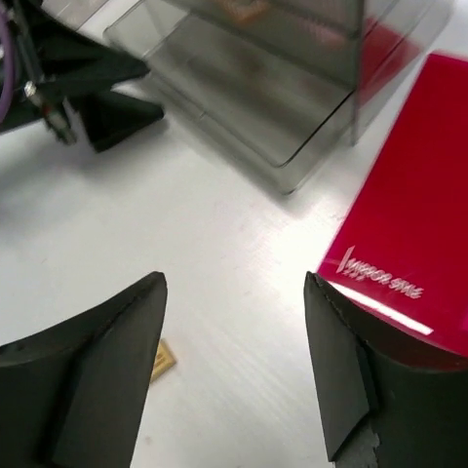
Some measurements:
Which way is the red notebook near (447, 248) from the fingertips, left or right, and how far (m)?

It's 0.148 m to the right.

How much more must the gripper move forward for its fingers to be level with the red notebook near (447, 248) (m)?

Something like 0.089 m.

